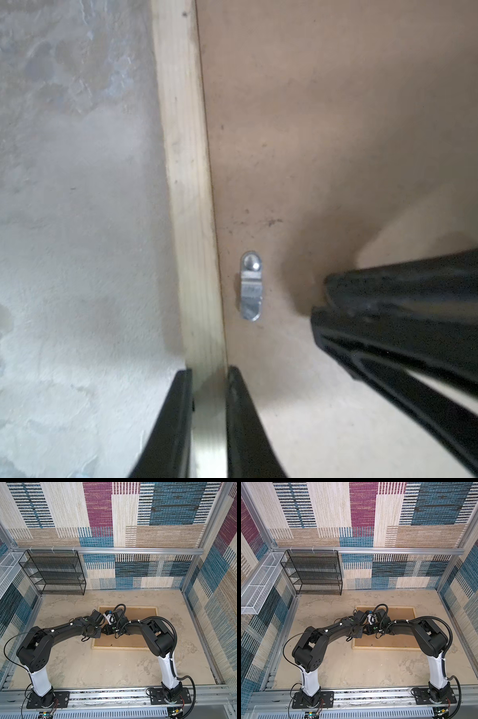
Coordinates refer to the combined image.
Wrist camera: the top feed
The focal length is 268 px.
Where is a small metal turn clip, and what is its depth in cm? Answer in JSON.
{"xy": [250, 288], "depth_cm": 10.4}
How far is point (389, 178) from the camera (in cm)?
9.6
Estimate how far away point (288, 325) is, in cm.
10.4
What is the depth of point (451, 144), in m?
0.094
